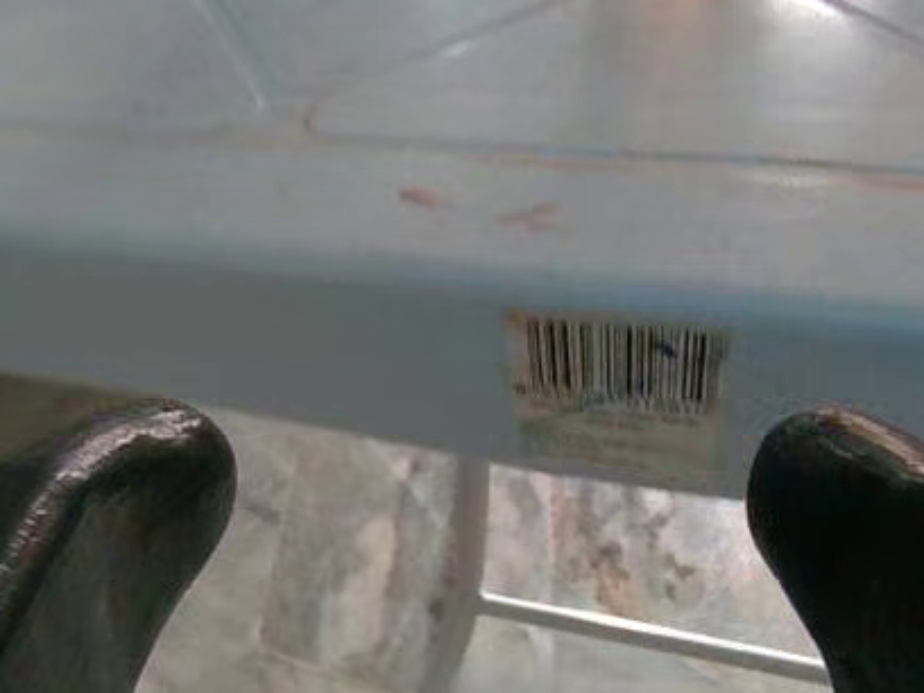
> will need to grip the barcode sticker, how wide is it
3.1 centimetres
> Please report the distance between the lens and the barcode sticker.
14.0 centimetres
